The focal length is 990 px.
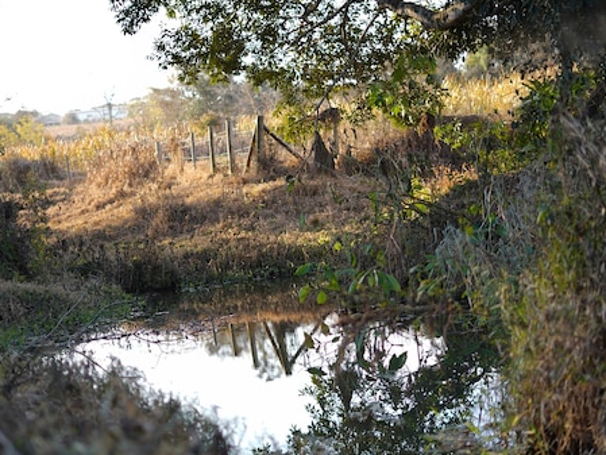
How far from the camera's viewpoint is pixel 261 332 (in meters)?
11.1

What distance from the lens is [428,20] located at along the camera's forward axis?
11.2m

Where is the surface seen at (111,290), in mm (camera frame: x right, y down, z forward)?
(-2564, 849, 13147)

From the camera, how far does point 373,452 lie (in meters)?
6.60

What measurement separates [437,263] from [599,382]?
2151mm

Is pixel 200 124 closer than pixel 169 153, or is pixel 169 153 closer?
pixel 169 153

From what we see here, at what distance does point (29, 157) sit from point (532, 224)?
78.6ft

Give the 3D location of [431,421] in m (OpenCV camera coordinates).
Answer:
(0.91, 1.38, 7.06)

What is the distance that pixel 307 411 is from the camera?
7.69 meters

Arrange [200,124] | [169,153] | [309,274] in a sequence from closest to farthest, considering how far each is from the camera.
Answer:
[309,274] → [169,153] → [200,124]

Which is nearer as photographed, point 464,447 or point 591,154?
point 591,154

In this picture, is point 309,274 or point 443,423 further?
point 309,274

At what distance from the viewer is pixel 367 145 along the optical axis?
65.9 feet

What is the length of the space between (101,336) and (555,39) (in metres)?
5.67

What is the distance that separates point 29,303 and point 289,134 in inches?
166

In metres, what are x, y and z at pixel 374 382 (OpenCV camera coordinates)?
(0.60, 1.30, 8.34)

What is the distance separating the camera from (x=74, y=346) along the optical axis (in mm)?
9816

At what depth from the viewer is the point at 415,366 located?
8.76m

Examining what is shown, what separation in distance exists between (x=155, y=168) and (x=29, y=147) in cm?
984

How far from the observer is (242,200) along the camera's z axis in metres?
18.2

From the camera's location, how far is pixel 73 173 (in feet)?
86.7

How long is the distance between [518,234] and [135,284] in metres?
9.04

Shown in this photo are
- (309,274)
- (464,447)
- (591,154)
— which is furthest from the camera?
(309,274)
